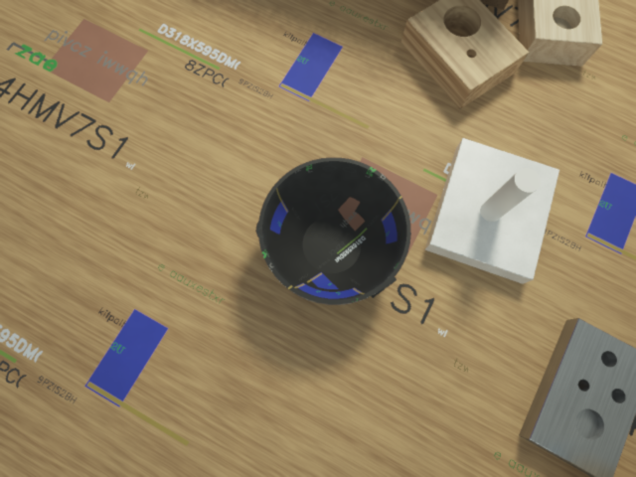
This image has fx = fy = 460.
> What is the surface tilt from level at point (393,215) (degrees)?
70°
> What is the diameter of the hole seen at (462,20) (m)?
0.032 m
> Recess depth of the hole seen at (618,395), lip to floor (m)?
0.010 m
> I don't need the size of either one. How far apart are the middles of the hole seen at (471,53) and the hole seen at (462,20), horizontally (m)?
0.033 m
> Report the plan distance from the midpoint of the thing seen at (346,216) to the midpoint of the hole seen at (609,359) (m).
0.218 m
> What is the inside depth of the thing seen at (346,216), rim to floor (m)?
0.047 m
